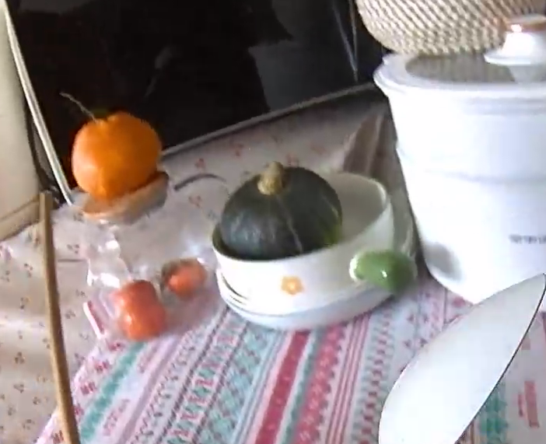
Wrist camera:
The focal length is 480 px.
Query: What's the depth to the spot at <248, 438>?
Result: 14.8 in
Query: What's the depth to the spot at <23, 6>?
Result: 20.8 in
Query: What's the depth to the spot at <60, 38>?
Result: 21.7 in
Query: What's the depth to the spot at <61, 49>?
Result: 21.9 in
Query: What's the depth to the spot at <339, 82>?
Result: 25.8 in
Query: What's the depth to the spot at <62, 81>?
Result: 22.4 in
